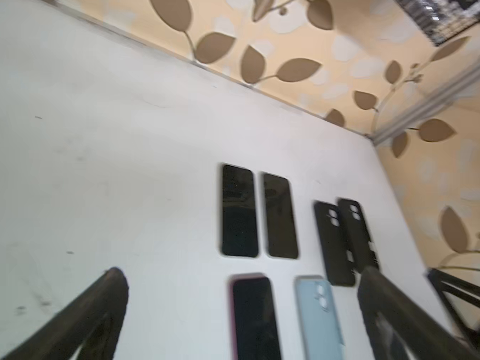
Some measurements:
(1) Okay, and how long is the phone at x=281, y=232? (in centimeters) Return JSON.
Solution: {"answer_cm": 14.3}
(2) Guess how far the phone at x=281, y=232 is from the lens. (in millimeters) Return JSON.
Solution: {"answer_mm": 421}
